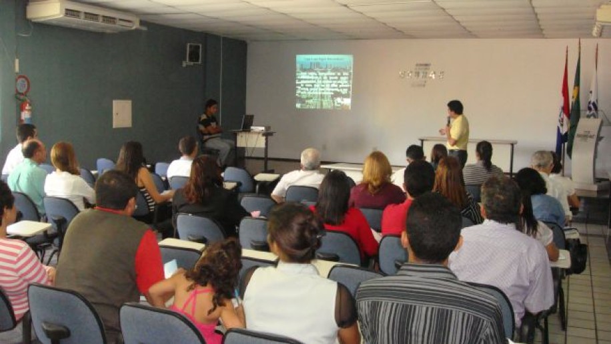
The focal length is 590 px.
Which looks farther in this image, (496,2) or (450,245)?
(496,2)

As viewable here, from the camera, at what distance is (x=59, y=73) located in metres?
8.30

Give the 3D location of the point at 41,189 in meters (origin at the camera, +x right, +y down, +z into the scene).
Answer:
(-2.33, 0.15, 5.21)

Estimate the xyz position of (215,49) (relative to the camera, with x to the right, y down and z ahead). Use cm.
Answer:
(-181, -248, 1193)

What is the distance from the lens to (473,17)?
28.4ft

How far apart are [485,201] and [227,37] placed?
10.2 meters

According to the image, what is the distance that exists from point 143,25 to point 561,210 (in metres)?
7.62

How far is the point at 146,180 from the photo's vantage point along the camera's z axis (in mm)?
5250

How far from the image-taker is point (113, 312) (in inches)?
101

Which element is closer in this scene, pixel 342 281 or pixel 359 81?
pixel 342 281

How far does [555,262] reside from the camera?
3.36 m

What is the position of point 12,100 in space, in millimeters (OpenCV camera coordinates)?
(-3747, -912, 7555)

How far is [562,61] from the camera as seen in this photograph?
10.8 metres

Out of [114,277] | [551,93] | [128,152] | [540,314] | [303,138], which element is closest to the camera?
[114,277]

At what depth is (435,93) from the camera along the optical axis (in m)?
11.7

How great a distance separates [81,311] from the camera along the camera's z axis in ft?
7.36

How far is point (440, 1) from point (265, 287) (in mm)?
6124

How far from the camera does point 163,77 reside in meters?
10.5

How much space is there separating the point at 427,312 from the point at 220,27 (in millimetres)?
9644

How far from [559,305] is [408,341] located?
319cm

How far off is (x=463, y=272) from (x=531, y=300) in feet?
1.17

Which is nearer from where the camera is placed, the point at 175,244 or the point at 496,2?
the point at 175,244

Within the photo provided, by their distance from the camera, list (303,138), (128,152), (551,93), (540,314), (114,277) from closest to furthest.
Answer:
(114,277), (540,314), (128,152), (551,93), (303,138)
